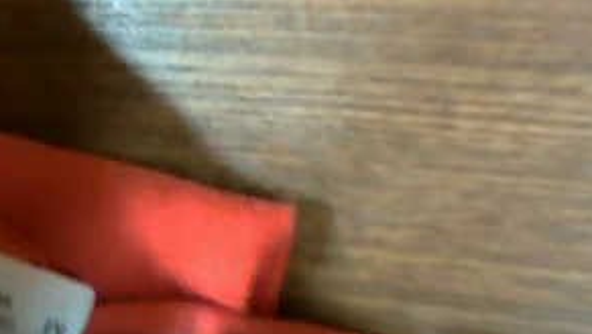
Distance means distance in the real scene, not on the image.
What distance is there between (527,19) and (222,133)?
0.169 ft

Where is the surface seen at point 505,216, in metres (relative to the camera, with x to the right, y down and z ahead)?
(0.033, 0.008, 0.104)

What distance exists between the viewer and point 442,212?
0.349 feet

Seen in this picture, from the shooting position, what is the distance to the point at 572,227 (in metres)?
0.10

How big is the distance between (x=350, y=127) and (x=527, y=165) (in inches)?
1.10

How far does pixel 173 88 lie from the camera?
0.11m

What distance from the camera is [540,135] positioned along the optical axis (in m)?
0.10

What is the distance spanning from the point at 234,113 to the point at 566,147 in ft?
0.17

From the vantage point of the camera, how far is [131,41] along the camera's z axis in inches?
4.42

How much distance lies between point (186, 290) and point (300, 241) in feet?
0.07

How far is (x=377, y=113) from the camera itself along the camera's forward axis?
0.346 ft

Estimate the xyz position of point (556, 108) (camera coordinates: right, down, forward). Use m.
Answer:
(0.039, -0.009, 0.099)

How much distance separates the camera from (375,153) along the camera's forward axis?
107 mm

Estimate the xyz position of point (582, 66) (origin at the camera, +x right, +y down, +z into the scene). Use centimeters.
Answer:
(4.2, -1.5, 9.7)

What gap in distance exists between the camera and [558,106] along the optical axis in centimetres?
9.9

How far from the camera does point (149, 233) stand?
0.361 ft

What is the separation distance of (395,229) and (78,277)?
0.05 m

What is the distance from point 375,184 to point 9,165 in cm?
6.2
